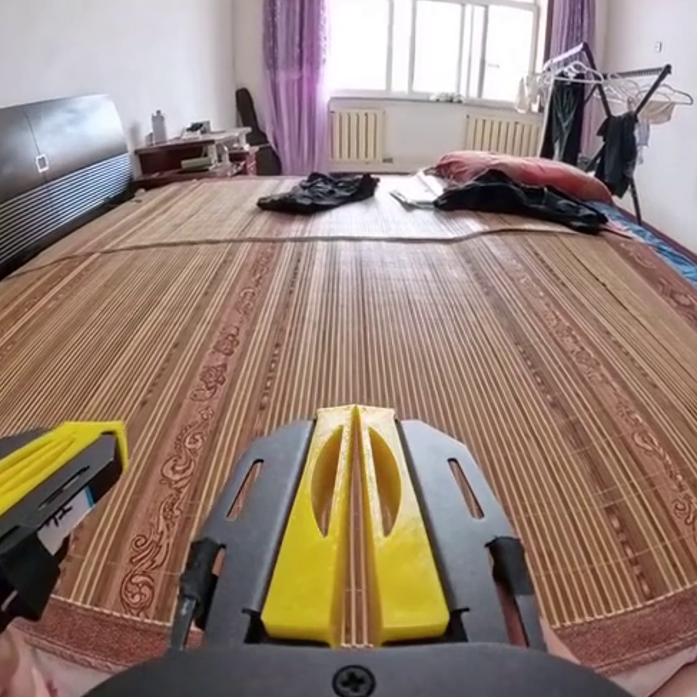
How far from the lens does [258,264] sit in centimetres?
121.5

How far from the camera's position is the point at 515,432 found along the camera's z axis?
2.103 ft

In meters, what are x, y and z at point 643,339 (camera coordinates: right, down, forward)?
(0.711, -0.025, 0.818)

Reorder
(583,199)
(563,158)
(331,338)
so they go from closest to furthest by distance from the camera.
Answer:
(331,338) → (583,199) → (563,158)

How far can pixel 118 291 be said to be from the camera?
110.1cm

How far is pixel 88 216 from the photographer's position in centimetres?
200.3

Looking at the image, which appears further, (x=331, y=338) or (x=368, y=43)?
(x=368, y=43)

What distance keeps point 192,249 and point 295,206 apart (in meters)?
0.520

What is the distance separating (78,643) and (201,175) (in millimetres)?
2845

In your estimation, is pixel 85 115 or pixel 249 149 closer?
pixel 85 115

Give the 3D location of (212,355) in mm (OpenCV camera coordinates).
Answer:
(-289, 14, 830)

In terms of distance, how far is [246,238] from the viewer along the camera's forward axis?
4.540 feet

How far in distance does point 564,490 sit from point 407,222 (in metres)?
1.222

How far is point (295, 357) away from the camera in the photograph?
0.825 metres

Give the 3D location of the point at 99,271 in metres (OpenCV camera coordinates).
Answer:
(-0.865, -0.271, 1.238)

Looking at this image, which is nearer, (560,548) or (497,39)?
(560,548)

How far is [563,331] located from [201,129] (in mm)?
3389

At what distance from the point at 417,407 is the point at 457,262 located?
2.179 ft

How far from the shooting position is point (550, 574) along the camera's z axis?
0.433 m

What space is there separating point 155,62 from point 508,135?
4473 millimetres

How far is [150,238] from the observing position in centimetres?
146.3

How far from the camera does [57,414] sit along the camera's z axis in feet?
2.235

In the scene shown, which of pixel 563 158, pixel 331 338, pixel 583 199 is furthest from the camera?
pixel 563 158
